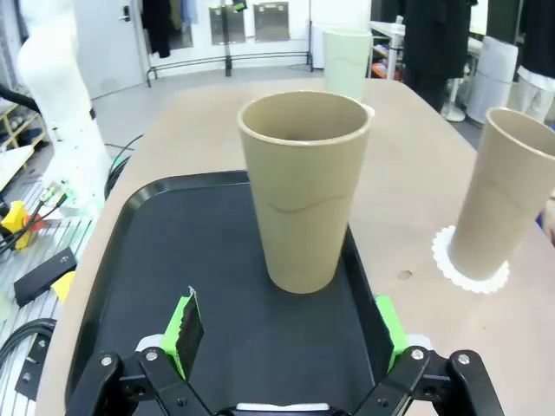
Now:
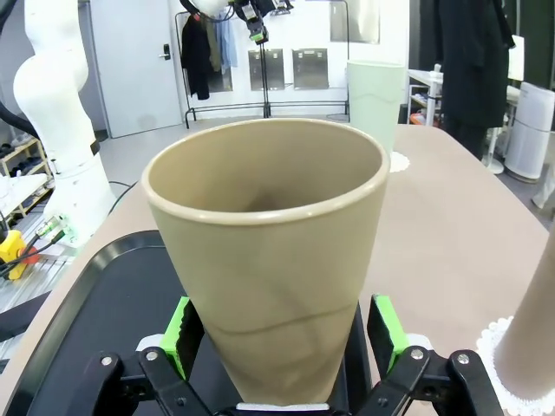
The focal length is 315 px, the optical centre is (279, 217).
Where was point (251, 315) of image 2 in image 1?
[309, 199]
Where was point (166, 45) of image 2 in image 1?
[126, 7]
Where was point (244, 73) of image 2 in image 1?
[204, 29]
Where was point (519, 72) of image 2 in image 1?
[481, 26]
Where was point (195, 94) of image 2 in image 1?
[156, 53]
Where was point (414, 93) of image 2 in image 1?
[375, 43]
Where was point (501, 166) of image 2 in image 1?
[462, 114]
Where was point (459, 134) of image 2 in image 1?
[420, 84]
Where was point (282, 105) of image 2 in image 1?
[243, 58]
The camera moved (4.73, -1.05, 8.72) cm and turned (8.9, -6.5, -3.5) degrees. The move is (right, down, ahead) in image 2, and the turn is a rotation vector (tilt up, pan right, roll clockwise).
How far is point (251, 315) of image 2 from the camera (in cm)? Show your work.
Match in image 1: (309, 199)
Lens distortion: small
Without the rotation = (309, 199) rotated by (-8.9, 6.5, 3.5) degrees = (345, 251)
Disparity in x = 345 − 251 = 94 px
Pixels from centre = 345 − 279 = 66 px
Depth = (focal length × move right − pixels from centre × move ahead) / disparity = (315 × 4.73 − 66 × 8.72) / 94 = (1489.95 − 575.52) / 94 = 914.43 / 94 = 9.7 cm
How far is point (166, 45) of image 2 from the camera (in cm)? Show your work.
Match in image 1: (126, 7)
Lens distortion: too large to triangulate
Depth ≈ 329.6 cm
